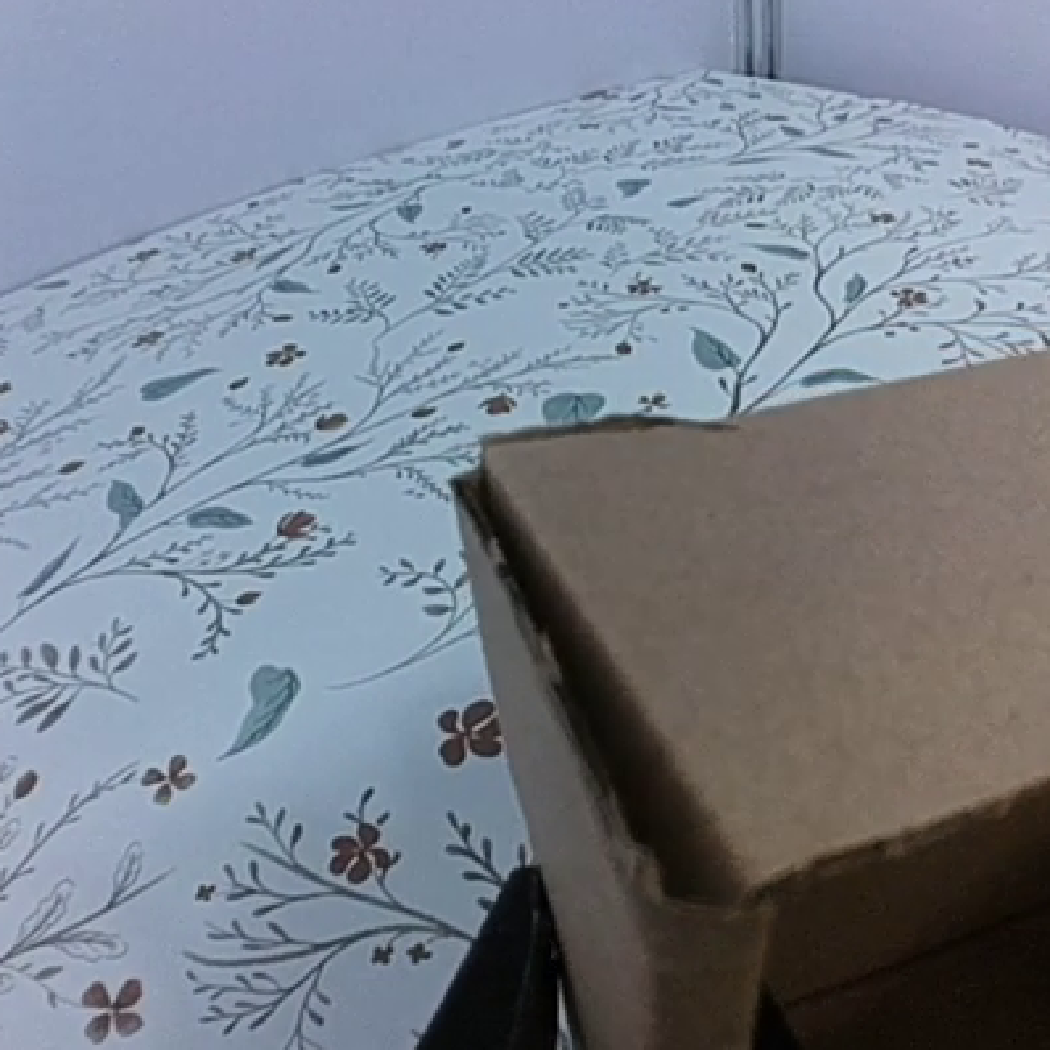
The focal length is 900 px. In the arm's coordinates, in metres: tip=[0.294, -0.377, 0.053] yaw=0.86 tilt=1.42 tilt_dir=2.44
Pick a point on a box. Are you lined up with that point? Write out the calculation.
Box: at (916, 695)
Where the gripper would land if lowered vertically: (610, 910)
Error right in the picture ≈ 0.021 m
Error up in the picture ≈ -0.014 m (as if seen from straight overhead; perspective puts the point's pixel above the landing spot)
Picture right, in the arm's axes = (cos(yaw), sin(yaw)) = (cos(0.86), sin(0.86)) = (0.652, 0.758)
Picture up, in the arm's axes = (-sin(yaw), cos(yaw)) = (-0.758, 0.652)
Move = error right × picture right + error up × picture up = 0.021 × (0.652, 0.758) + (-0.014) × (-0.758, 0.652) = (0.024, 0.007) m
New position = tip + move = (0.294, -0.377) + (0.024, 0.007) = (0.318, -0.370) m
Length of the move = √(0.024² + 0.007²) = 0.025 m
Lined up (within 0.02 m)? 0.025 ≥ 0.02, so no
